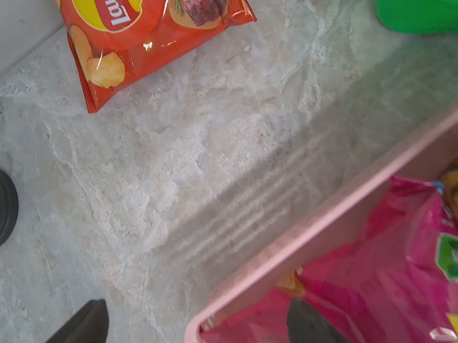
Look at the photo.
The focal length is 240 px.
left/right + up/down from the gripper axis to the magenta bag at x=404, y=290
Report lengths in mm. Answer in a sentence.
Move the gripper 137 mm right and 52 mm down.
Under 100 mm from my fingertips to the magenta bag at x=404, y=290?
no
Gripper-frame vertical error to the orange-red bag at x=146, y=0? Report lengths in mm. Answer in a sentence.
Shift 121 mm up.
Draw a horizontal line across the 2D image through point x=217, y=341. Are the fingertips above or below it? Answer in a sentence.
The fingertips appear above point x=217, y=341 in the 2D image.
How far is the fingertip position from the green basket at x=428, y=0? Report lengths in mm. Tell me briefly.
About 281 mm.
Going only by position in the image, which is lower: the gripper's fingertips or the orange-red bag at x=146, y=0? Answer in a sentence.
The gripper's fingertips are lower in the image.
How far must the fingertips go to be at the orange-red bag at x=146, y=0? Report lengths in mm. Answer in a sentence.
I estimate 264 mm.
